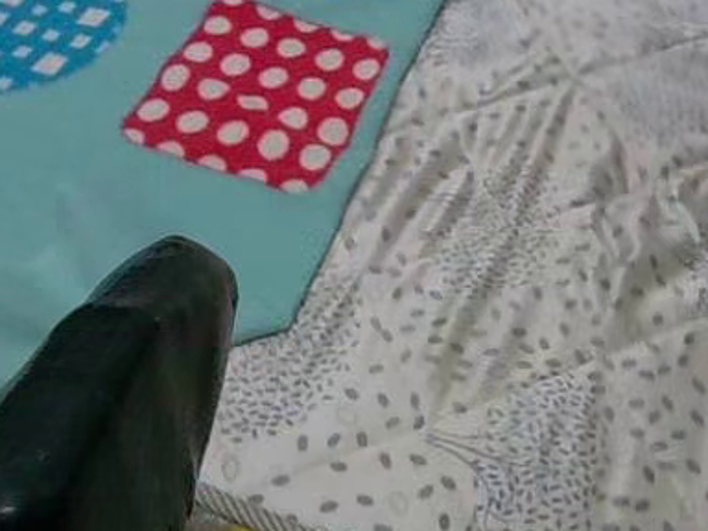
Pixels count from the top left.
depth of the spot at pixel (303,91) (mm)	490
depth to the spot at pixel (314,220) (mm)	439
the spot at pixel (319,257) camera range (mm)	428
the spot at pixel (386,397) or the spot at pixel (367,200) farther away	spot at pixel (367,200)
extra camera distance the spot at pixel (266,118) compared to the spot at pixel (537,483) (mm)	114
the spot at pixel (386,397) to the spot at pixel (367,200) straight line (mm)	125
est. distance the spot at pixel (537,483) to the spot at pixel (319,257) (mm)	169
